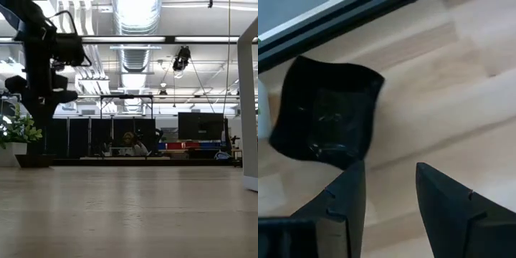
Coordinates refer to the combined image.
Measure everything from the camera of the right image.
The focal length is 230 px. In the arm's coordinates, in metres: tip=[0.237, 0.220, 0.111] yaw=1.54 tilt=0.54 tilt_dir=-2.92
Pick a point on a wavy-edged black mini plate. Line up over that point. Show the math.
Wavy-edged black mini plate: pixel (326, 118)
Where the gripper would land: (400, 171)
Error right in the picture: about -0.066 m
Error up in the picture: about 0.048 m
Picture right, in the arm's axes = (cos(yaw), sin(yaw)) = (cos(1.54), sin(1.54)) = (0.031, 1.000)
Picture up, in the arm's axes = (-sin(yaw), cos(yaw)) = (-1.000, 0.031)
Move = error right * picture right + error up * picture up = -0.066 * (0.031, 1.000) + 0.048 * (-1.000, 0.031) = (-0.050, -0.065) m
Target = tip + move = (0.237, 0.220) + (-0.050, -0.065) = (0.187, 0.155) m
Length of the move = sqrt((-0.050)^2 + (-0.065)^2) = 0.082 m
Lined up before moving (within 0.02 m)? 0.082 >= 0.02, so no
